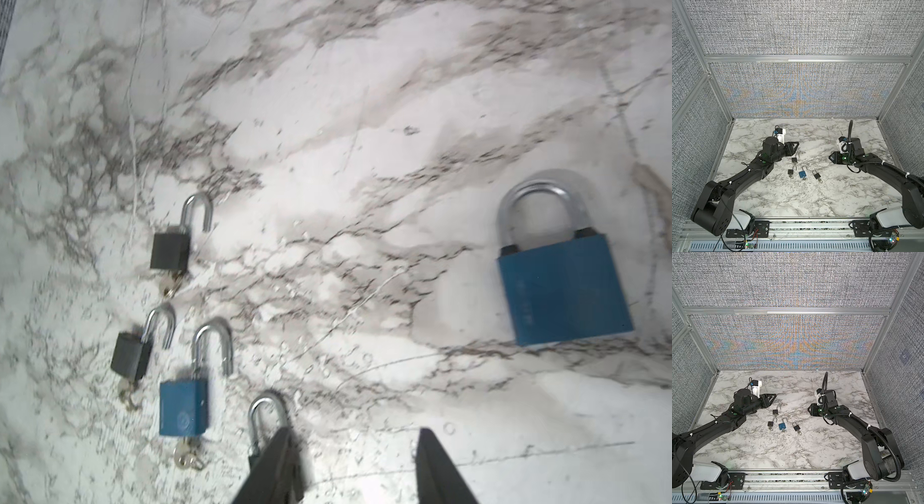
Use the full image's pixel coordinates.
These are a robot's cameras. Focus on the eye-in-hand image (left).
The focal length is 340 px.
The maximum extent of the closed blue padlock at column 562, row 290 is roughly 2.9 inches.
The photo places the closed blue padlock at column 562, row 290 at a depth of 5.6 inches.
